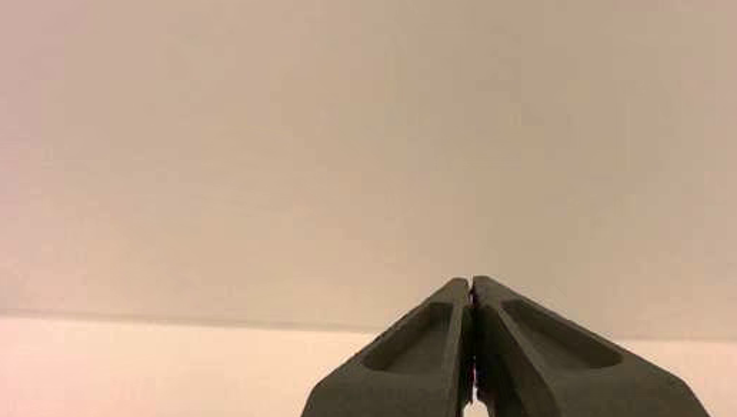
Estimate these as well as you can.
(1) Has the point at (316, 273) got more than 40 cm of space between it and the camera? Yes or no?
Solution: Yes
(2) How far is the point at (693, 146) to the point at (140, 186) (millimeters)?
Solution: 462 mm
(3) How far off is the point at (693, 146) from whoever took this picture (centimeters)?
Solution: 44.6 cm
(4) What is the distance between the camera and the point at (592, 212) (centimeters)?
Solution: 48.4 cm
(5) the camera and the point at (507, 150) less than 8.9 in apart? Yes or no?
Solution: No
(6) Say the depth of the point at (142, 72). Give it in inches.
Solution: 19.8 in
